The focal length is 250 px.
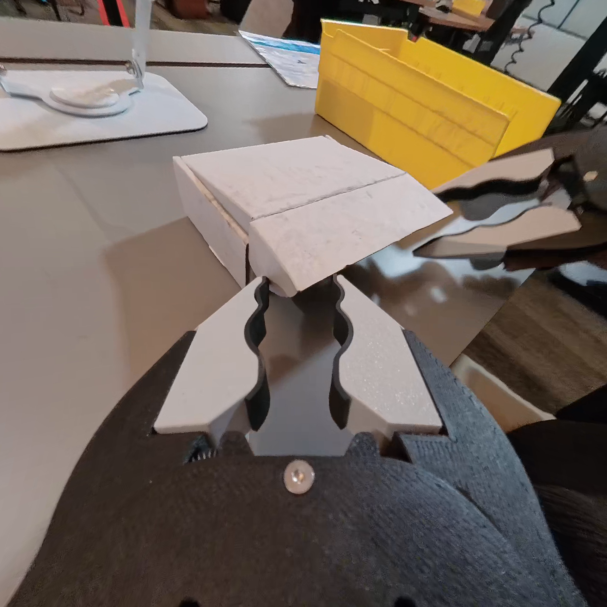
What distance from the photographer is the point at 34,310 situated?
15.9 cm

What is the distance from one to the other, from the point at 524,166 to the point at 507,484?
24.1 cm

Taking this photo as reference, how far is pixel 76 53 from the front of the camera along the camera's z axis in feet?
1.204

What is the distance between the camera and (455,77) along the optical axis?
1.363 feet

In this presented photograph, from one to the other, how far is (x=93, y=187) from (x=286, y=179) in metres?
0.184

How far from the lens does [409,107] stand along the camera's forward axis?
31.2cm

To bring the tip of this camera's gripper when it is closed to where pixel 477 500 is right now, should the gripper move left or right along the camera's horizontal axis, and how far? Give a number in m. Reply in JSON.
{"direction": "right", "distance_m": 0.034}

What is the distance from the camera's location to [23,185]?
21.2cm

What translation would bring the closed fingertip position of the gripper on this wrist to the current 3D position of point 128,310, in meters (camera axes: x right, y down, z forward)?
(-0.118, 0.019, 0.019)

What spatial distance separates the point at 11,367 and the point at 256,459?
0.568 ft

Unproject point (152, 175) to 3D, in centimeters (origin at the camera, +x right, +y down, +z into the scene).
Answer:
(-15.0, -12.7, 25.3)

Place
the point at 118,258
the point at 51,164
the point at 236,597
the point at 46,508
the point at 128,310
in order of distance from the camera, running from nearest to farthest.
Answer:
the point at 236,597
the point at 46,508
the point at 128,310
the point at 118,258
the point at 51,164

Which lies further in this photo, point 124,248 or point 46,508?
point 124,248

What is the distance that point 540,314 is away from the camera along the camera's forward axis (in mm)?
1393

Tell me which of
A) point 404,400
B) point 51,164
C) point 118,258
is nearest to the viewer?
point 404,400

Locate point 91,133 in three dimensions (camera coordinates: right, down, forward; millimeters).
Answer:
(-220, -176, 264)

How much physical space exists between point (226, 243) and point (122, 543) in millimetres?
159

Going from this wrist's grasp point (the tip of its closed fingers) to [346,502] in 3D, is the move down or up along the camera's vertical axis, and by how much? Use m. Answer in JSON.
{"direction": "down", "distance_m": 0.051}

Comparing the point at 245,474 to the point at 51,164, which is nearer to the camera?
the point at 245,474

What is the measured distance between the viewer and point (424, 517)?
4.5cm

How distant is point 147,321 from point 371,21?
3.637 metres

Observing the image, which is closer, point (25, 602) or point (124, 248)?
point (25, 602)

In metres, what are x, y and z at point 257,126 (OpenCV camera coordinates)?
(-0.065, -0.248, 0.356)

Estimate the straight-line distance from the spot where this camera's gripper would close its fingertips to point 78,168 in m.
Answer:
0.252

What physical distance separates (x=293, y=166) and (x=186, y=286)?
0.394 feet

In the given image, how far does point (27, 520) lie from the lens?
0.360ft

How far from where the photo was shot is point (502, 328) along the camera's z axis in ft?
4.156
